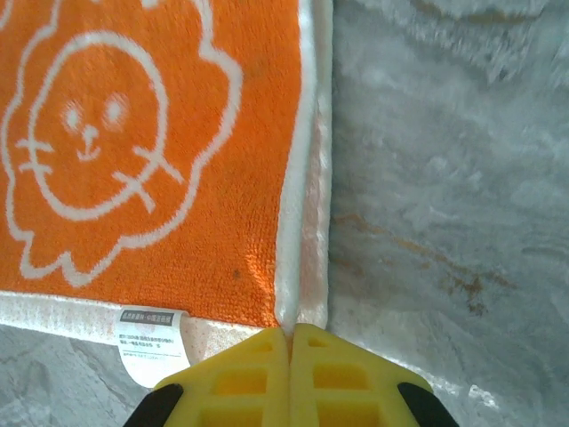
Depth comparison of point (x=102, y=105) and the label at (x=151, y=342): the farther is point (x=102, y=105).
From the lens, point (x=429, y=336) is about 113 mm away.
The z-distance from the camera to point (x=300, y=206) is 110 mm.
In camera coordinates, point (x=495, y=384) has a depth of 104 mm.
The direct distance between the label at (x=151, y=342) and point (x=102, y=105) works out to 116 mm.
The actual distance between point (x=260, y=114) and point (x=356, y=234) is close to 56 mm.
